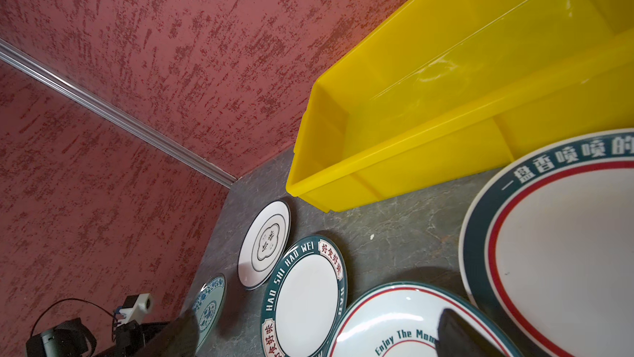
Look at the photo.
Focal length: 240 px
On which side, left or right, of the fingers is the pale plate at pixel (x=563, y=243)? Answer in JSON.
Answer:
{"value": "right"}
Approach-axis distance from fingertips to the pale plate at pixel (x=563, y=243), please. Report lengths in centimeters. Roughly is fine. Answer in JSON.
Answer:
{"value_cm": 9}
